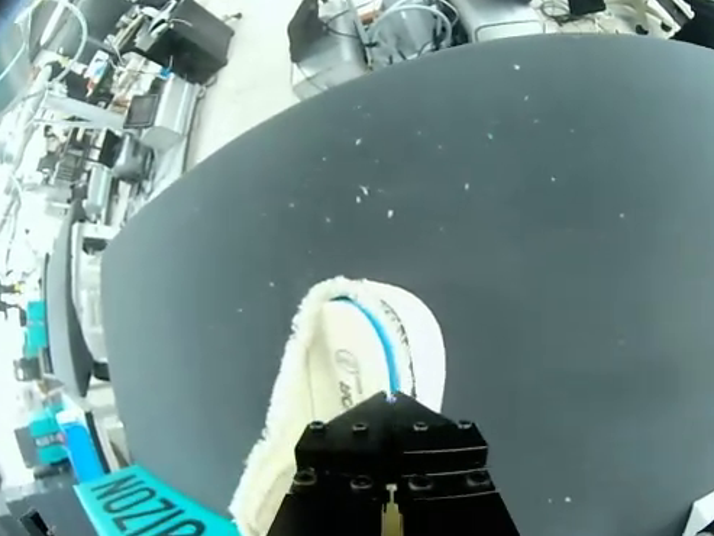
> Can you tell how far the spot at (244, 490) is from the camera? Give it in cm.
10.3 centimeters
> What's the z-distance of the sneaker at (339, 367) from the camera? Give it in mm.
140 millimeters
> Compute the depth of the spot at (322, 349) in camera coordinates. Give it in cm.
14.5 centimeters
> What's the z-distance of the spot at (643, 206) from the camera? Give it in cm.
11.7 centimeters
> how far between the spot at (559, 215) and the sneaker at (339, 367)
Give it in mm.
144 millimeters
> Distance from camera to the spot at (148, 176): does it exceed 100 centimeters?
yes
